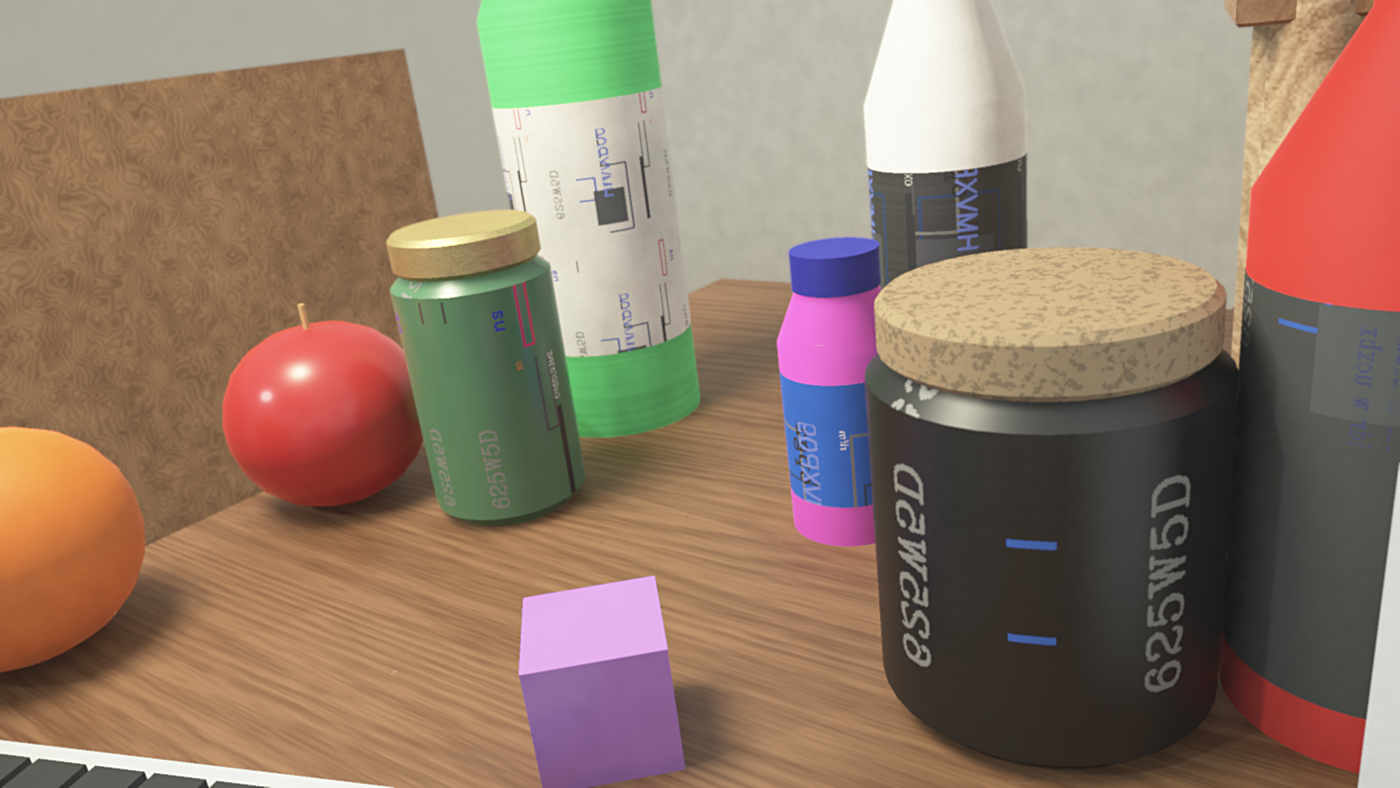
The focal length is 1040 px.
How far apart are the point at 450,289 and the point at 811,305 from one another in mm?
129

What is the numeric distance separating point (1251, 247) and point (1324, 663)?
3.73 inches

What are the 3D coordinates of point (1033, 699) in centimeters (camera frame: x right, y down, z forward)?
(7.6, 7.0, 23.7)

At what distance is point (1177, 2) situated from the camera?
8.315 ft

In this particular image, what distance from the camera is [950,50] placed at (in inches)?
14.48

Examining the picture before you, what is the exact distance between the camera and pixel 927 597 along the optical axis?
0.804 feet

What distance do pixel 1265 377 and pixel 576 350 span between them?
30.1cm

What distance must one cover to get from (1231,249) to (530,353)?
8.826 ft

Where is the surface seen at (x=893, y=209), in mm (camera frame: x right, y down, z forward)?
(73, -70, 393)

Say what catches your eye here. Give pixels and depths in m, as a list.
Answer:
- bottle (830,387): 0.341 m
- jar (487,365): 0.379 m

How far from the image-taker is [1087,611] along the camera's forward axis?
226 mm

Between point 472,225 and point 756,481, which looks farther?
point 756,481

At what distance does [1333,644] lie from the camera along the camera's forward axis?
0.756ft

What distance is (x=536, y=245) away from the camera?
38.9 centimetres

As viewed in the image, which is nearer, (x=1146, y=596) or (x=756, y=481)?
(x=1146, y=596)

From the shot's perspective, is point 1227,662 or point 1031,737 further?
point 1227,662

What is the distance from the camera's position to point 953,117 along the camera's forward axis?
370mm

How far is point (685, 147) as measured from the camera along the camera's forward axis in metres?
3.692
